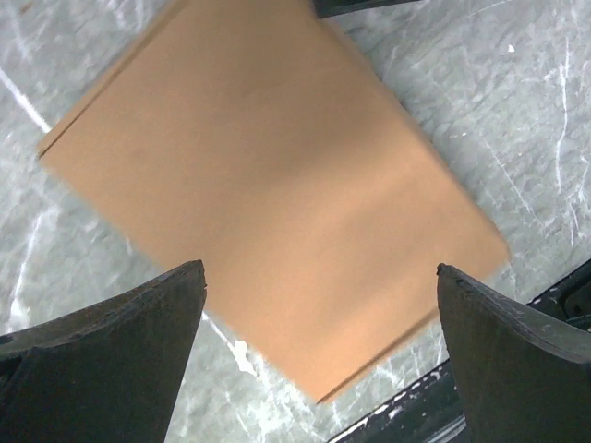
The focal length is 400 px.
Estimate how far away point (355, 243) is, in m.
0.279
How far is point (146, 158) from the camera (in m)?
0.249
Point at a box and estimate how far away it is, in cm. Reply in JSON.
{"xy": [240, 147], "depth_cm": 25.5}
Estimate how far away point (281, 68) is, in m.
0.249
